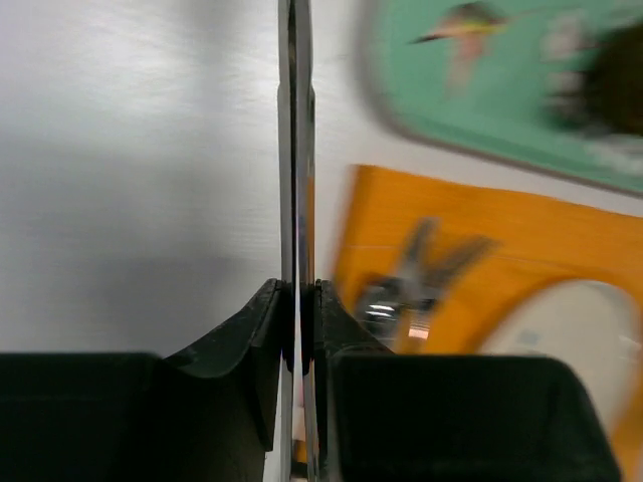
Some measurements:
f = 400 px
Question: Please give distance of the blade at pixel (296, 151) from the surface at (288, 261).
Answer: 0.060 m

Question: Which is at a greater distance from the camera, the surface at (564, 322) or the blade at pixel (296, 151)?
Answer: The surface at (564, 322)

Question: From the camera, how far is the surface at (383, 197)?
Answer: 0.222 m

Question: Is the gap between the camera and the surface at (288, 261) smaller than 0.1 m? Answer yes or no.
Answer: No

Question: What's the depth of the surface at (86, 118) in this frame?
Answer: 0.164 m

Question: What's the extra depth of the surface at (466, 27) beyond the surface at (40, 229)?
Answer: 0.048 m

